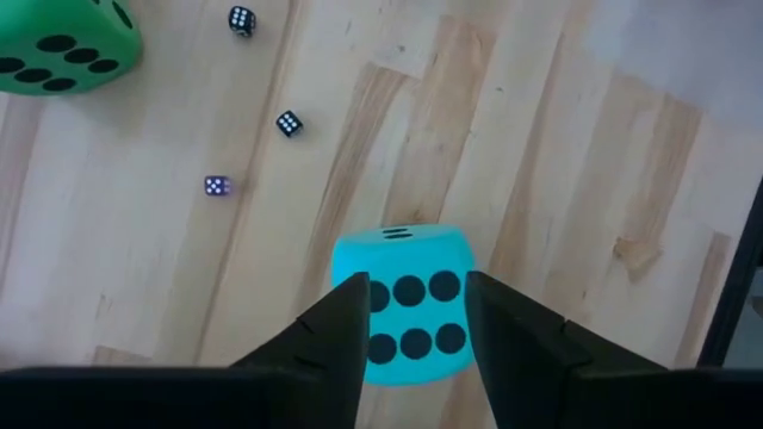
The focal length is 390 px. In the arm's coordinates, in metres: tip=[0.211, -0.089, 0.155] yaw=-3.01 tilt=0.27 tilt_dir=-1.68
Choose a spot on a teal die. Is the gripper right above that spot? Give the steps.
Teal die: pixel (414, 257)
Spot straight below the gripper: (390, 233)
Gap right in the image ≈ 0.011 m
Gap up in the image ≈ -0.010 m
Image right, in the arm's axes = (cos(yaw), sin(yaw)) = (cos(-3.01), sin(-3.01)) = (-0.991, -0.131)
Image up, in the arm's axes = (-sin(yaw), cos(yaw)) = (0.131, -0.991)
Move = gap right × image right + gap up × image up = 0.011 × (-0.991, -0.131) + (-0.010) × (0.131, -0.991) = (-0.012, 0.008) m
Target = tip + move = (0.211, -0.089) + (-0.012, 0.008) = (0.199, -0.081) m
Distance to move = √((-0.012)² + 0.008²) = 0.014 m
Lined up (within 0.02 m)? 0.014 < 0.02, so yes
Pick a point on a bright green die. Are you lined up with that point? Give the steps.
Bright green die: pixel (69, 39)
Spot straight below the gripper: (390, 233)
Gap right in the image ≈ -0.171 m
Gap up in the image ≈ 0.105 m
Image right, in the arm's axes = (cos(yaw), sin(yaw)) = (cos(-3.01), sin(-3.01)) = (-0.991, -0.131)
Image up, in the arm's axes = (-sin(yaw), cos(yaw)) = (0.131, -0.991)
Move = gap right × image right + gap up × image up = -0.171 × (-0.991, -0.131) + 0.105 × (0.131, -0.991) = (0.183, -0.082) m
Target = tip + move = (0.211, -0.089) + (0.183, -0.082) = (0.394, -0.171) m
Distance to move = √(0.183² + (-0.082)²) = 0.201 m
Lined up (within 0.02 m)? 0.201 ≥ 0.02, so no
